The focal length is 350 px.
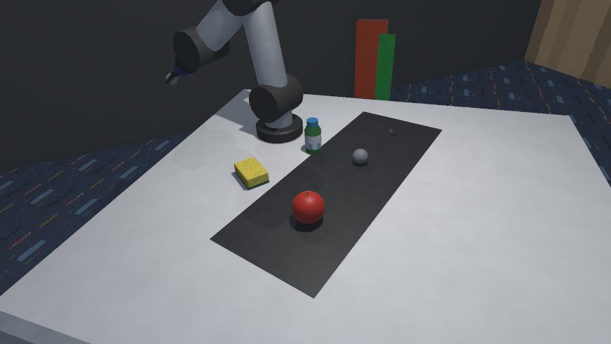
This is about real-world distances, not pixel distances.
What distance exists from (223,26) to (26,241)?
1.991 meters

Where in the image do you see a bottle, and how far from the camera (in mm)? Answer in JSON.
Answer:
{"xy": [313, 136], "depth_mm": 928}

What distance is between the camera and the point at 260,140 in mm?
1043

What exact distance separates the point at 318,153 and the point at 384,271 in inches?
16.28

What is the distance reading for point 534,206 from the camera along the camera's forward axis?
0.750 m

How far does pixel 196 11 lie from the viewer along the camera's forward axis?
2627mm

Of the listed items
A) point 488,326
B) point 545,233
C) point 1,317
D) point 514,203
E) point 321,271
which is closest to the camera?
point 1,317

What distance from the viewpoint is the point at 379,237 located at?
702 millimetres

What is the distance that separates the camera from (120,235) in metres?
0.744

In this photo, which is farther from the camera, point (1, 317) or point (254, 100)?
point (254, 100)

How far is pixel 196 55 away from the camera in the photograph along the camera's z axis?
0.961 m

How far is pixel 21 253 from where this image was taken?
1993 mm

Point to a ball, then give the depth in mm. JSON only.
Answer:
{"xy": [360, 156], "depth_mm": 885}

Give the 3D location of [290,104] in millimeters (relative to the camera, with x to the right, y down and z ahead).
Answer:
(-41, -188, 991)

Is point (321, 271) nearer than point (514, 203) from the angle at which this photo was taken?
Yes

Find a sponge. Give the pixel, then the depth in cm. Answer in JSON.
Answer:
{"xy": [251, 173], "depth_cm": 85.2}

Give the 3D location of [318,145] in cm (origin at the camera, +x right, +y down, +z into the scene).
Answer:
(3.6, -7.2, 94.9)

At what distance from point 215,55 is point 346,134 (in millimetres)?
434

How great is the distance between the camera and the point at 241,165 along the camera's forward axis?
881 mm

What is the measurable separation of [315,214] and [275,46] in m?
0.471
